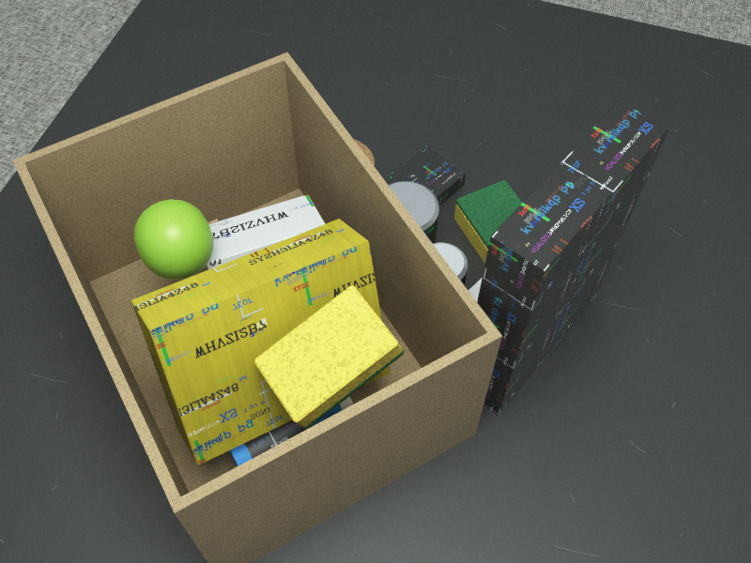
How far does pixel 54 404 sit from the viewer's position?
90.8 cm

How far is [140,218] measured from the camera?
0.815 meters

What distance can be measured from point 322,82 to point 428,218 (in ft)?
1.194

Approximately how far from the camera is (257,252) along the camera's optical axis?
2.589 feet

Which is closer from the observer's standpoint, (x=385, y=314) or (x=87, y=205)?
(x=87, y=205)

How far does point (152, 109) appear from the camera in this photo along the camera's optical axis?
0.844 metres

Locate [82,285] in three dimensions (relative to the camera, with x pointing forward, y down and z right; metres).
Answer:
(0.735, 0.004, -0.260)

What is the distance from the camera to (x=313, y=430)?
2.162 ft

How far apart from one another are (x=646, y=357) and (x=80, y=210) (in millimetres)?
647

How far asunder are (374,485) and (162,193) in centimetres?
40.1

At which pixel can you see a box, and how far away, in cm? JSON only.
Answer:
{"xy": [241, 324], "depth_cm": 74.6}

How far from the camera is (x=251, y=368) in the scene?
2.531ft

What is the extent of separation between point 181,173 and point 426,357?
342 millimetres

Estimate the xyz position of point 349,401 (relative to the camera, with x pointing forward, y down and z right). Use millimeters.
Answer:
(859, 124, -27)

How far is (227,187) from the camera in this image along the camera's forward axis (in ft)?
3.248

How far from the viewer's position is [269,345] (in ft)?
2.531

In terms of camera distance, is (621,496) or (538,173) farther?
(538,173)

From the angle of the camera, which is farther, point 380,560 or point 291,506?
point 380,560
